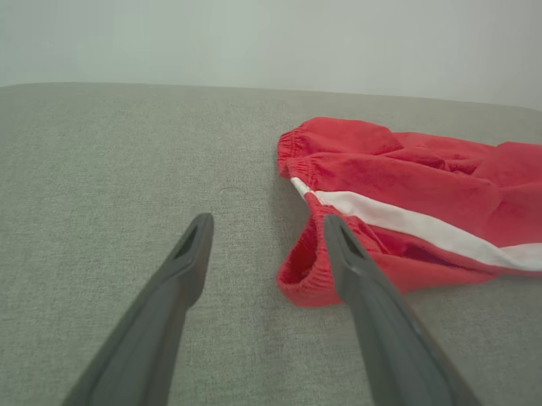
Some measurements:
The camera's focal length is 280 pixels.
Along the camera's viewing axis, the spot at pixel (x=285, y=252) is 19 cm out.
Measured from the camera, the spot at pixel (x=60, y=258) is 17 cm away.
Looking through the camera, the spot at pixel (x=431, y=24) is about 57 cm away.
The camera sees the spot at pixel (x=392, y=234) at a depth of 17 cm.
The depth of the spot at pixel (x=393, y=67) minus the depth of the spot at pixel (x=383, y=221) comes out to 44 cm.
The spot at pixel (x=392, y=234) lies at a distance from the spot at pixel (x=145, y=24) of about 55 cm.
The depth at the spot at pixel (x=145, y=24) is 48 cm.
